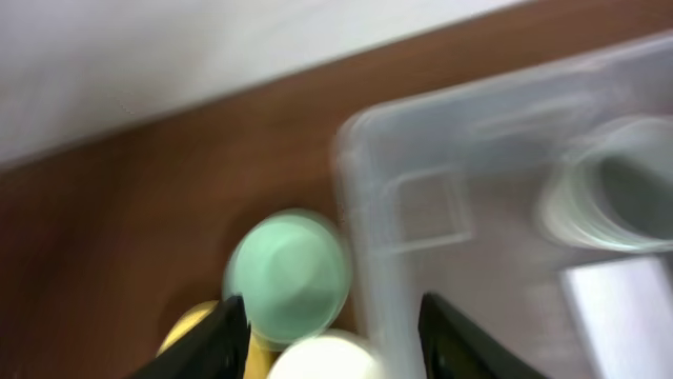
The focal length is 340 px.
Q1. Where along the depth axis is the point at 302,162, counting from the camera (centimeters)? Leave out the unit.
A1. 41.2

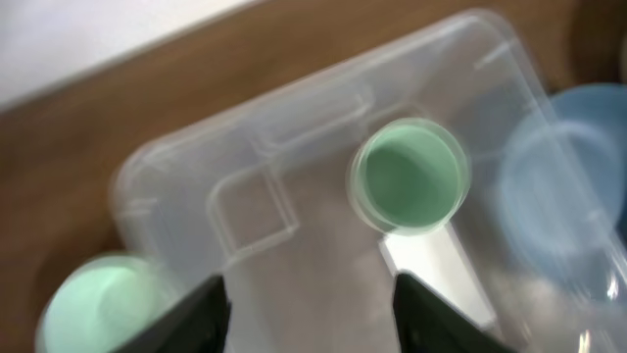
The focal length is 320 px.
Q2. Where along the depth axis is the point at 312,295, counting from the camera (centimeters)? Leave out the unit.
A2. 32.2

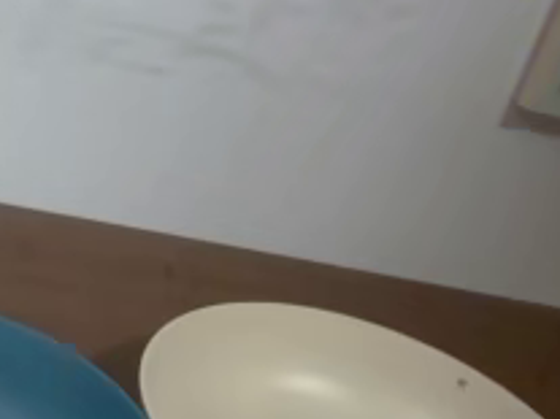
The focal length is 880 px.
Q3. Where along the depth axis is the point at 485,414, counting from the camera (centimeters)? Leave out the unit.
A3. 45.9

